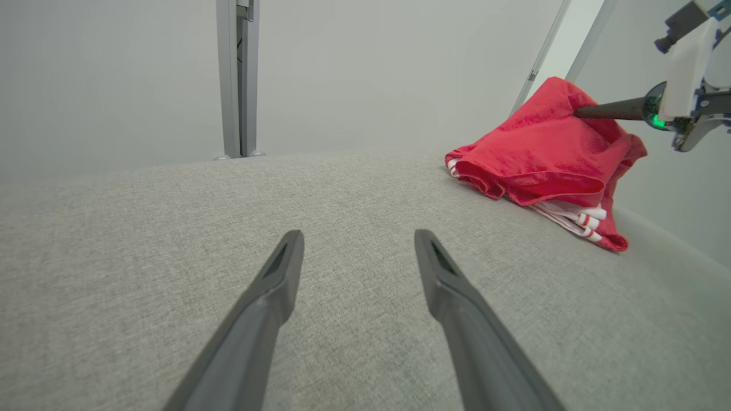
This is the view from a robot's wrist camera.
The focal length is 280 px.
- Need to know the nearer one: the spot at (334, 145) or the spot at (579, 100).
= spot at (579, 100)
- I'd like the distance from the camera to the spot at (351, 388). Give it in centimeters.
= 11
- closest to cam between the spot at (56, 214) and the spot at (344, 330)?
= spot at (344, 330)
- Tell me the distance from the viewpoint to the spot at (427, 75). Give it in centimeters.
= 74
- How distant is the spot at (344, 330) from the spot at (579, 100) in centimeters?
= 34
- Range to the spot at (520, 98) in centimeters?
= 105
